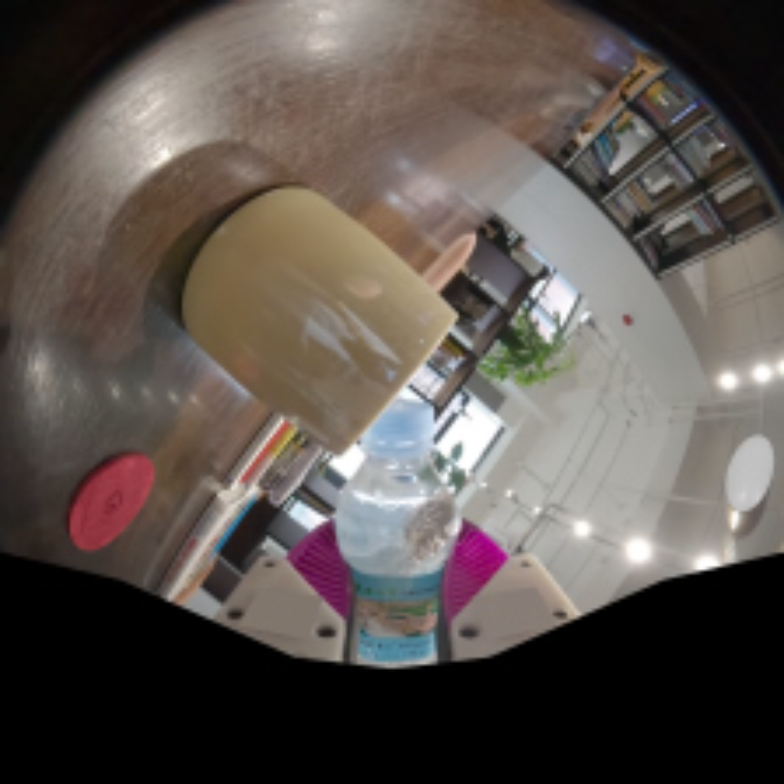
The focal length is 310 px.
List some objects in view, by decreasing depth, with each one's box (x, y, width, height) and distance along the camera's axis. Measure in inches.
1. green plant: [480, 312, 94, 73], 69.8 in
2. black bookshelf: [410, 217, 140, 199], 66.1 in
3. book: [266, 441, 56, 67], 17.1 in
4. book: [242, 420, 56, 63], 15.4 in
5. book: [224, 413, 63, 73], 14.3 in
6. beige mug: [182, 186, 273, 269], 3.3 in

